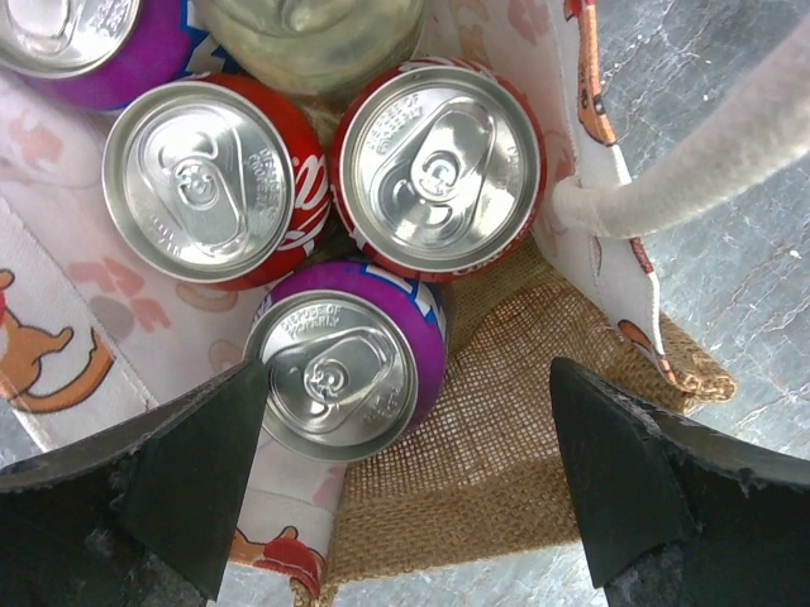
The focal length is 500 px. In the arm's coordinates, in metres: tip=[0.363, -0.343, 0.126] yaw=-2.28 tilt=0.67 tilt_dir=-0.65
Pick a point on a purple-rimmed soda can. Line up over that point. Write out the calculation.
Purple-rimmed soda can: at (347, 338)
Where the gripper would land: (404, 366)
Gap right in the image ≈ -0.017 m
Gap up in the image ≈ 0.011 m
Image right, in the arm's axes = (cos(yaw), sin(yaw)) = (cos(-2.28), sin(-2.28)) = (-0.651, -0.759)
Image up, in the arm's axes = (-sin(yaw), cos(yaw)) = (0.759, -0.651)
Move = gap right · image right + gap up · image up = -0.017 · (-0.651, -0.759) + 0.011 · (0.759, -0.651) = (0.019, 0.006) m
Goal = tip + move = (0.363, -0.343) + (0.019, 0.006) = (0.382, -0.337) m
Distance to move = √(0.019² + 0.006²) = 0.01992 m
Lined up before the move (within 0.02 m)? 0.01992 < 0.02, so yes
